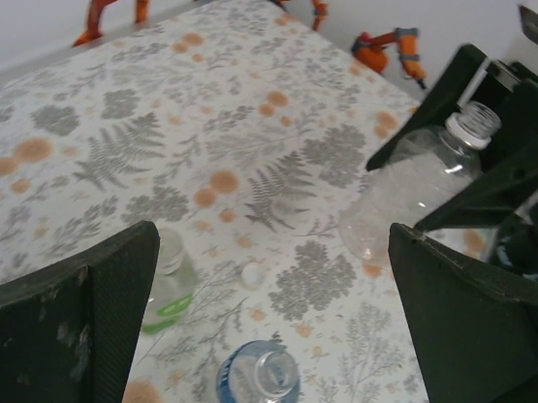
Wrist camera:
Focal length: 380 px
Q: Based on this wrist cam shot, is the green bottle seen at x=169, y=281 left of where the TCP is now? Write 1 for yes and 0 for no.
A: 1
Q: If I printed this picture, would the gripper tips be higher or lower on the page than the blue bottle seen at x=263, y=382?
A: The gripper tips are higher in the picture.
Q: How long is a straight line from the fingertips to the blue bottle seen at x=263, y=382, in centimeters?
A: About 17.5 cm from the blue bottle seen at x=263, y=382.
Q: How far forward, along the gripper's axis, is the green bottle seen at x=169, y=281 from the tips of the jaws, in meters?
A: Still 0.057 m.
